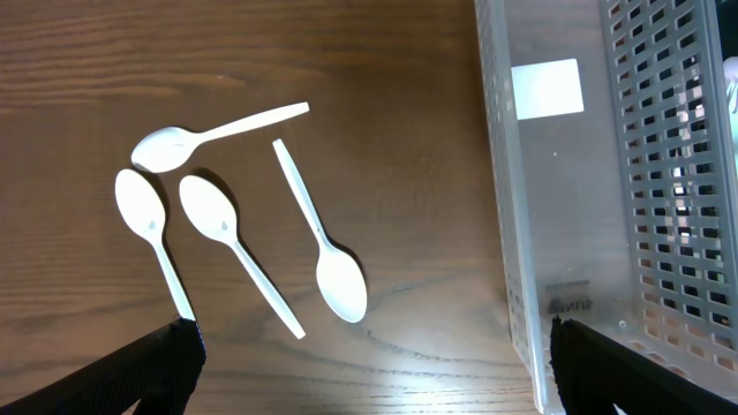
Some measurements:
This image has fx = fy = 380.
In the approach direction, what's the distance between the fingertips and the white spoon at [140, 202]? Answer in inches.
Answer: 9
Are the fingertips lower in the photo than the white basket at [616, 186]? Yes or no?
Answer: Yes.
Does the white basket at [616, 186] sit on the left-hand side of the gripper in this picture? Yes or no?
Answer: No.
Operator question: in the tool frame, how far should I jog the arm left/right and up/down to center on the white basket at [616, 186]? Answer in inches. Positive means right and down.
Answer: 8, 2
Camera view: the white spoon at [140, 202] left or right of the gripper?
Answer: left
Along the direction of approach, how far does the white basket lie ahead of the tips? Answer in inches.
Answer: 8
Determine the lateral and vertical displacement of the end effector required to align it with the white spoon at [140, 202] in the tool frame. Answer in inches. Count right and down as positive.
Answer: -8, 3
